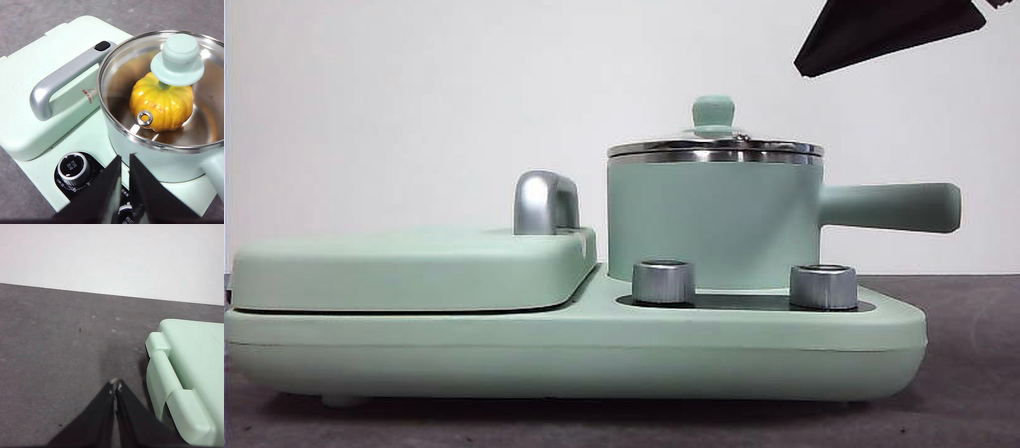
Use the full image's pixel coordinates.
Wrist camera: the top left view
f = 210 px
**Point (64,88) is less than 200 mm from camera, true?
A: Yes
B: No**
B: No

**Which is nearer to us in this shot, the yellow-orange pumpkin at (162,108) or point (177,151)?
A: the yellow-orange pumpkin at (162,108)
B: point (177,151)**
B: point (177,151)

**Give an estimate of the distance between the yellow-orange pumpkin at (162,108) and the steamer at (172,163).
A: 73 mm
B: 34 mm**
A: 73 mm

